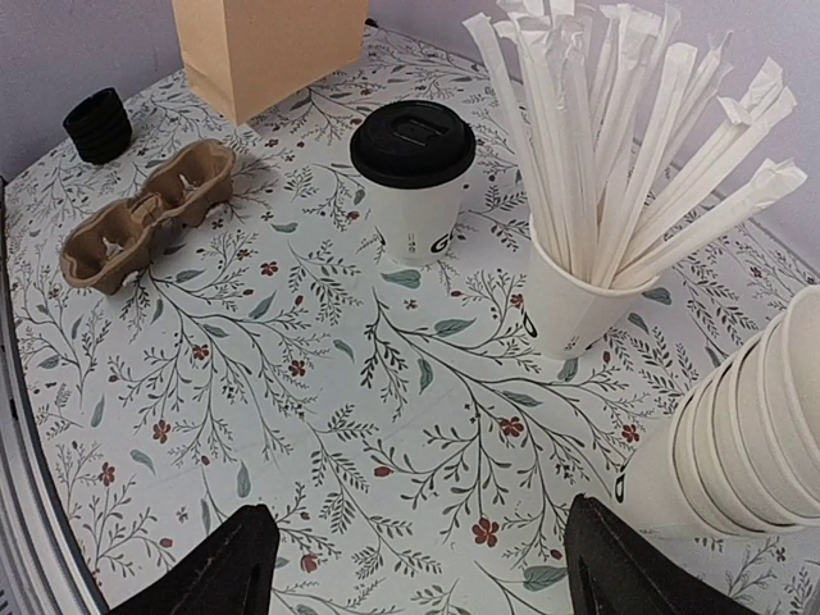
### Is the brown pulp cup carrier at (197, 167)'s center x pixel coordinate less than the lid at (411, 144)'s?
yes

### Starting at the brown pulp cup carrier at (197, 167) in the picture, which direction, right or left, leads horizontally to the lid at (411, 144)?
right

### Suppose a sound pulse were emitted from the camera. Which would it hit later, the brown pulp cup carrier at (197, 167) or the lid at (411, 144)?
the brown pulp cup carrier

